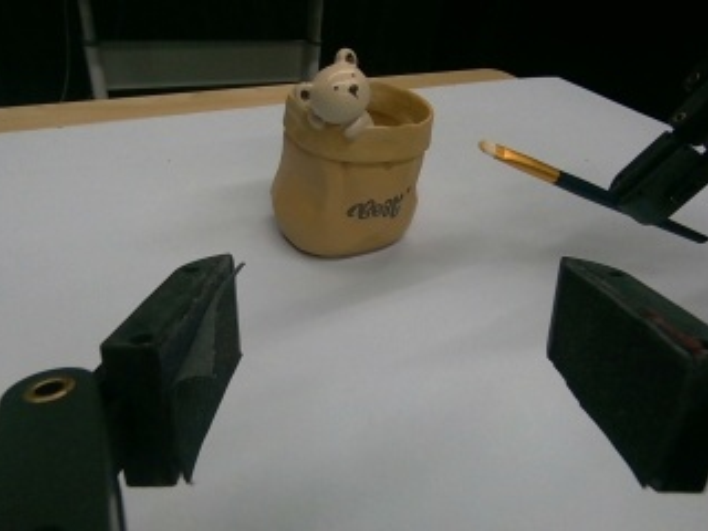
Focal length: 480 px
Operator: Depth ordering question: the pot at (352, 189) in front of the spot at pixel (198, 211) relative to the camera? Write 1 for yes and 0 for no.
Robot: 1
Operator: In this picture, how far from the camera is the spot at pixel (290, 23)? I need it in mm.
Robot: 1627 millimetres
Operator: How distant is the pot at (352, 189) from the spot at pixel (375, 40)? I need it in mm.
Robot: 1831 millimetres
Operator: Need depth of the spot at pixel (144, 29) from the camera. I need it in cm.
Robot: 144.6 centimetres
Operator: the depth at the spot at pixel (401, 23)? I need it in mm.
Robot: 1833 millimetres
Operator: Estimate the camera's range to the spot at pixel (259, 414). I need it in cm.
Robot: 18.5 centimetres
